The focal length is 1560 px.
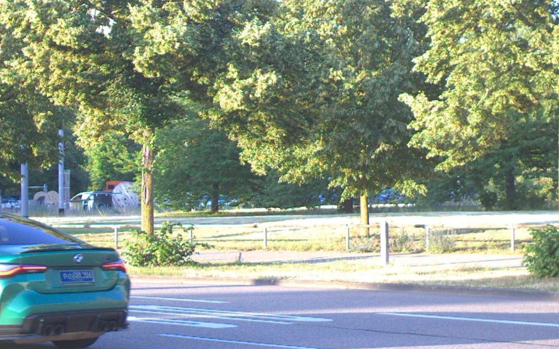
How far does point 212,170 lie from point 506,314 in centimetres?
5662

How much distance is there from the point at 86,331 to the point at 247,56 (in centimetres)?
1899

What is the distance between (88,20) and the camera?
31.3 metres

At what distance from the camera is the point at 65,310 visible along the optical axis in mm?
13749

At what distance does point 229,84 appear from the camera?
106ft

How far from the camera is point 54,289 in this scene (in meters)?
13.7

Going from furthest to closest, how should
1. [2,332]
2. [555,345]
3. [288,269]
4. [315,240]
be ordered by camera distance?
[315,240]
[288,269]
[555,345]
[2,332]

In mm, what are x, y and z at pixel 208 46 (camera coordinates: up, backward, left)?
(2579, -31788, 1440)

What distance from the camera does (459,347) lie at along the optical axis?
16343mm

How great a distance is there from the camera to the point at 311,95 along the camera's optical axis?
33177 mm

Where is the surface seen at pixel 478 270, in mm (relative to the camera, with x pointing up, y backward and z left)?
(-1868, -30661, -3903)

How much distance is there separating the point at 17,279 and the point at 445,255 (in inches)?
879

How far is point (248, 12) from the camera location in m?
33.3

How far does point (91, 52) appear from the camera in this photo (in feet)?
105

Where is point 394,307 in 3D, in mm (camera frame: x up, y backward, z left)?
(-1874, -22100, -1626)

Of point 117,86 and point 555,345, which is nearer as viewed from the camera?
point 555,345

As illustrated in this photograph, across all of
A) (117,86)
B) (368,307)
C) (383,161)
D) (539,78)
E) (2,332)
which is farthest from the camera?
(383,161)

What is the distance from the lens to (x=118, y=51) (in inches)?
1287

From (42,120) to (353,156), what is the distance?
12.1 meters

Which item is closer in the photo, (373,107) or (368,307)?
(368,307)

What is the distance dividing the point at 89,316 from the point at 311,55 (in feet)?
65.3

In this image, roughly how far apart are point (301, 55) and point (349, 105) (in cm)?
152

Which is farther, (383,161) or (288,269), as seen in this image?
(383,161)
